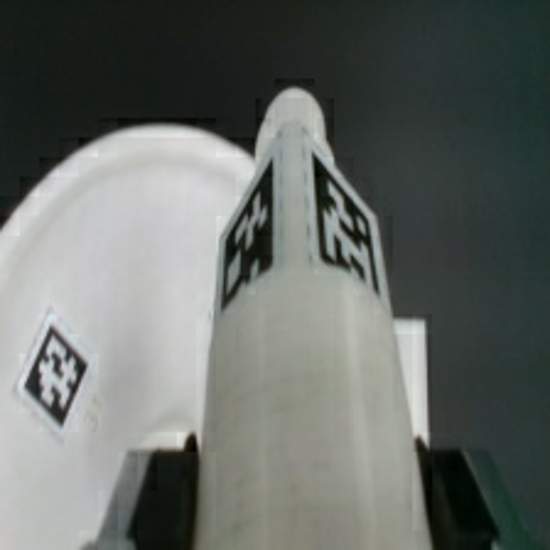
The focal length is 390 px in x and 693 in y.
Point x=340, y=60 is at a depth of 23 cm.
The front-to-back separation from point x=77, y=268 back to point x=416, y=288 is 4 cm.
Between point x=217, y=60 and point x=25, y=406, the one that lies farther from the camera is point x=217, y=60.
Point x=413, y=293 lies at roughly 23 cm from the camera.
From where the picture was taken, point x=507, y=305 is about 24 cm away.
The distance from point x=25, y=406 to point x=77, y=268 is 4 cm.
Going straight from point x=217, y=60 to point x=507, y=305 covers 19 cm.
